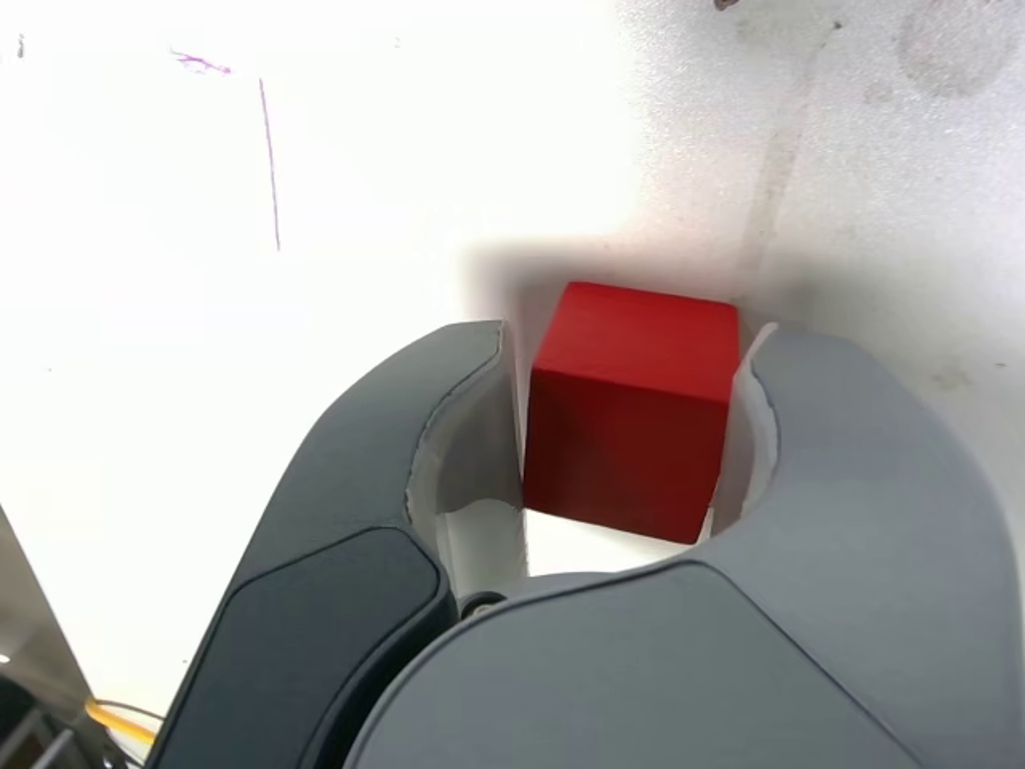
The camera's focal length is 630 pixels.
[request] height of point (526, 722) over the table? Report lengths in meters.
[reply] Approx. 0.114 meters.
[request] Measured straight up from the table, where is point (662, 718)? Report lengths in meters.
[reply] Approx. 0.112 meters.
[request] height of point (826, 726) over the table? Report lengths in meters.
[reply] Approx. 0.109 meters.
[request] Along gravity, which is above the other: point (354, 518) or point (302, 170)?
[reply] Point (354, 518).
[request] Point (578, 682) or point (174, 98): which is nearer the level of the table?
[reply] Point (174, 98).
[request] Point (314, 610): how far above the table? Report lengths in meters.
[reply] Approx. 0.106 meters.
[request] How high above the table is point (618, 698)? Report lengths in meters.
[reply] Approx. 0.111 meters.
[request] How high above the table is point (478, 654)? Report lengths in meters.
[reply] Approx. 0.109 meters.
